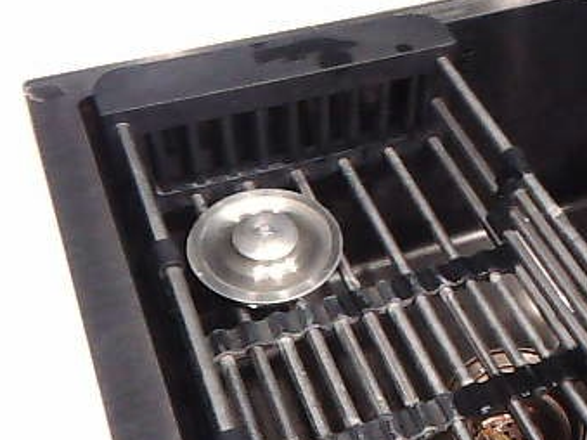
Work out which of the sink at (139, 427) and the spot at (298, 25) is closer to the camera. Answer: Of the sink at (139, 427) and the spot at (298, 25), the camera is closer to the sink at (139, 427).
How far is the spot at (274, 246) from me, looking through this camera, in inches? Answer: From where the picture was taken, the spot at (274, 246) is about 17.2 inches away.
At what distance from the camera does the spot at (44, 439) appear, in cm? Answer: The spot at (44, 439) has a depth from the camera of 30.9 centimeters.
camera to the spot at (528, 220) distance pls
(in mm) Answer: The distance between the lens and the spot at (528, 220) is 420 millimeters.
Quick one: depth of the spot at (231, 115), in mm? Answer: Relative to the camera, the spot at (231, 115) sits at a depth of 462 millimeters.
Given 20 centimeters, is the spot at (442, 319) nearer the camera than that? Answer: no
